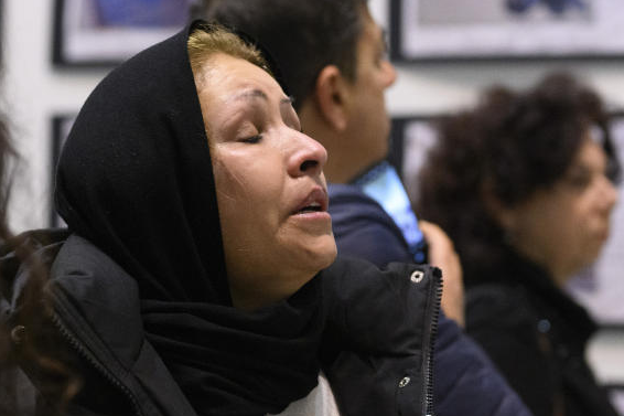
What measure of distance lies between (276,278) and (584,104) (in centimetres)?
165

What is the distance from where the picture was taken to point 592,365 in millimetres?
3369

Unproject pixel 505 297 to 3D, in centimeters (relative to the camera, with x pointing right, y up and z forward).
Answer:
(43, -20, 278)

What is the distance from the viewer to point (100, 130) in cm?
161

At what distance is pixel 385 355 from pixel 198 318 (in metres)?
0.32

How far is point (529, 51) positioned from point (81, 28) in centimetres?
128

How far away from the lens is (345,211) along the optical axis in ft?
6.82

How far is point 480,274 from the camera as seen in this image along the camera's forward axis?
9.67 feet

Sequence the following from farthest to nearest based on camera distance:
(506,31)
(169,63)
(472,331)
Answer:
(506,31) > (472,331) > (169,63)

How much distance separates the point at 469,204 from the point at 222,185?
1506 mm

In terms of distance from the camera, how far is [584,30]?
3.30 metres

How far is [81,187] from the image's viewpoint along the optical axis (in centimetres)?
161

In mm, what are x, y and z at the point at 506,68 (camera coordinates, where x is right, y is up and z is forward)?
(533, 380, 3371)

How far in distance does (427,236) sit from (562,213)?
78 centimetres

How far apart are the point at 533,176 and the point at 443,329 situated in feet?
3.54

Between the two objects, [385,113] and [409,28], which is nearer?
[385,113]

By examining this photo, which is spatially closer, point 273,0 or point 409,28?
point 273,0

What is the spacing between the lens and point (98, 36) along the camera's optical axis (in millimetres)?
3559

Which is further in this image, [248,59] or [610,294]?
[610,294]

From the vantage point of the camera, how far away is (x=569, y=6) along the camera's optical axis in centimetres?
331

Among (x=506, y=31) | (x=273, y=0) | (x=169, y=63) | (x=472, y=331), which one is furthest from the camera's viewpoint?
(x=506, y=31)

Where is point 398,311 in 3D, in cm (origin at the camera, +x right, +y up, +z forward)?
(13, -15, 180)

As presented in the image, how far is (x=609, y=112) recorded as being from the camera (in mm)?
3213
